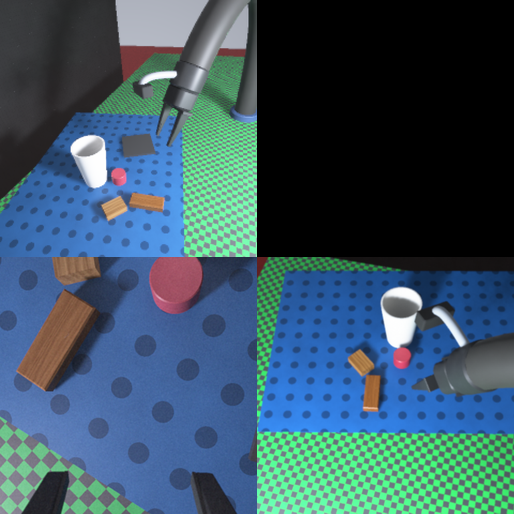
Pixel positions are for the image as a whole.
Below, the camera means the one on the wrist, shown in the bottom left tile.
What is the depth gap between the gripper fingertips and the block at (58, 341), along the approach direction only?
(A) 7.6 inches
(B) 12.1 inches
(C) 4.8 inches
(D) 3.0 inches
(C) 4.8 inches
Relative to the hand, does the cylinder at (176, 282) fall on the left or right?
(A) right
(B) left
(A) right
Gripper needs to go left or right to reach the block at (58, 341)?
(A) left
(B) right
(A) left
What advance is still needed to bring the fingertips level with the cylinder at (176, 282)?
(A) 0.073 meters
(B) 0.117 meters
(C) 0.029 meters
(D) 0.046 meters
(B) 0.117 meters
